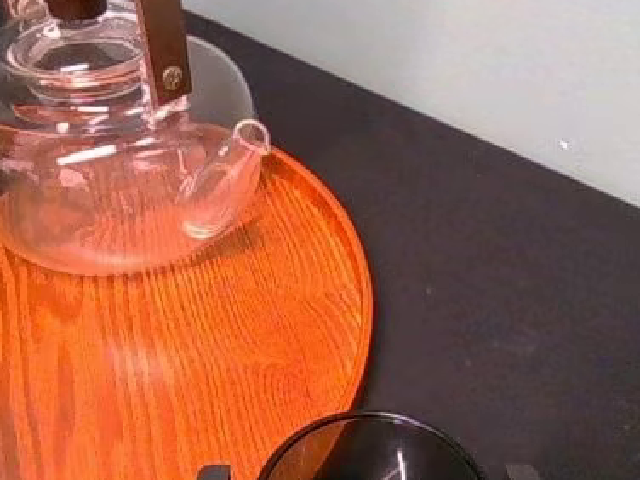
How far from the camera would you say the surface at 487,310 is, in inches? Its depth is about 12.0 in.
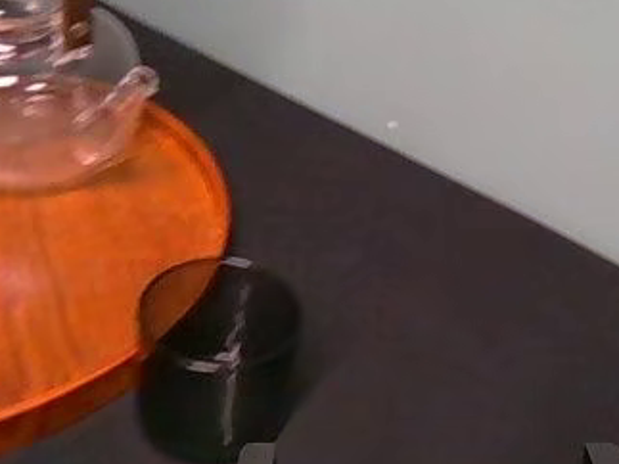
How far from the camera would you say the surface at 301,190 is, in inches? Its depth is about 19.2 in.
